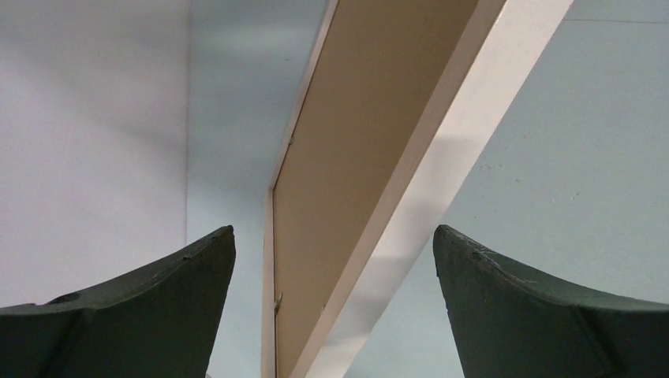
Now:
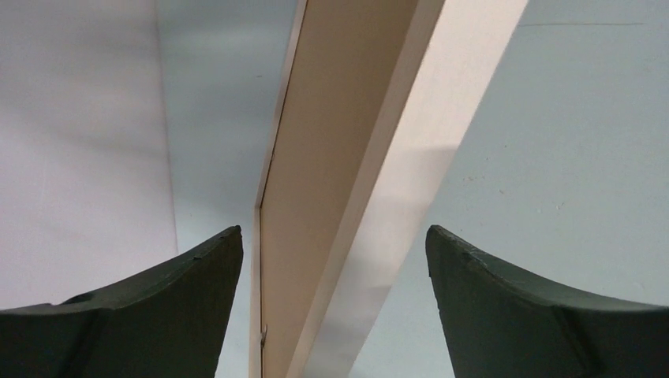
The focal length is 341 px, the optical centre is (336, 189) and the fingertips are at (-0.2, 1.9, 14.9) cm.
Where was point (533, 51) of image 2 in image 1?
[566, 45]
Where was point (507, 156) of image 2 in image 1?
[527, 146]
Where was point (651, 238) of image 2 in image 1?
[663, 231]
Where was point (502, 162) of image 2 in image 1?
[521, 152]
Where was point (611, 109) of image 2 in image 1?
[633, 103]
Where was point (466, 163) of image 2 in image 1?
[486, 151]
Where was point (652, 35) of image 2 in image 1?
out of view
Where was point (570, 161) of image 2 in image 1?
[588, 152]
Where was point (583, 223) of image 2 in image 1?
[596, 214]
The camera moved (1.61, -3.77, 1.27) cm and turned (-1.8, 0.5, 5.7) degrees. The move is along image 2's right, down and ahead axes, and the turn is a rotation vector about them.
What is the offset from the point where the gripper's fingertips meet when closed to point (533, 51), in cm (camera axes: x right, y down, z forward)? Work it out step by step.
In image 1: (566, 45)
Lens distortion: small
Corrected for the turn = (566, 45) rotated by (1.8, -0.5, -5.7) degrees = (549, 11)
Shift in y = 11 − 51 = -40 px
Pixels from centre = 11 − 189 = -178 px
Depth = (focal length × move down − pixels from centre × move ahead) ÷ shift = (341 × (-3.77) − (-178) × 1.27) ÷ (-40) = (-1285.57 − (-226.06)) ÷ (-40) = -1059.51 ÷ (-40) = 26.5 cm
Right of the camera ≈ 15.5 cm
Down from the camera ≈ -10.9 cm
Offset = (right, down, depth) − fingertips = (15.5, -10.9, 26.5) − (-0.2, 1.9, 14.9) = (15.7, -12.8, 11.6) cm
Between the fingers? no
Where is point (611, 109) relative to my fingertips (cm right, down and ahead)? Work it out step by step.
In image 1: (633, 103)
Lens distortion: small
Corrected for the turn = (633, 103) rotated by (1.8, -0.5, -5.7) degrees = (620, 63)
Shift in y = 63 − 109 = -46 px
Pixels from centre = 63 − 189 = -126 px
Depth = (focal length × move down − pixels from centre × move ahead) ÷ shift = (341 × (-3.77) − (-126) × 1.27) ÷ (-46) = (-1285.57 − (-160.02)) ÷ (-46) = -1125.55 ÷ (-46) = 24.5 cm
Right of the camera ≈ 20.0 cm
Down from the camera ≈ -5.9 cm
Offset = (right, down, depth) − fingertips = (20.0, -5.9, 24.5) − (-0.2, 1.9, 14.9) = (20.2, -7.8, 9.6) cm
Between the fingers? no
